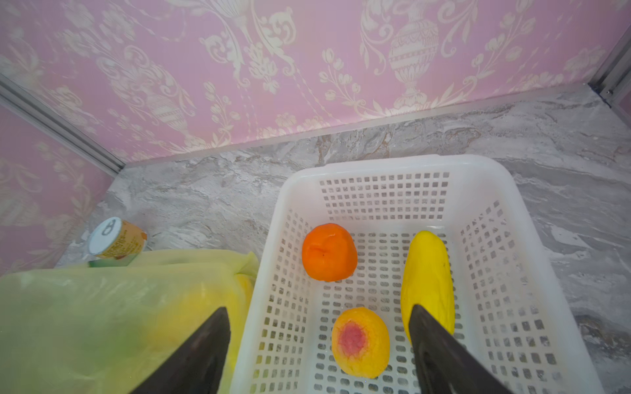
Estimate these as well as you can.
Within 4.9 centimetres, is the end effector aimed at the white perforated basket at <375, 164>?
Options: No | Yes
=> No
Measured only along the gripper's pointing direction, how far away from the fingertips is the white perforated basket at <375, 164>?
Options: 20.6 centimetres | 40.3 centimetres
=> 20.6 centimetres
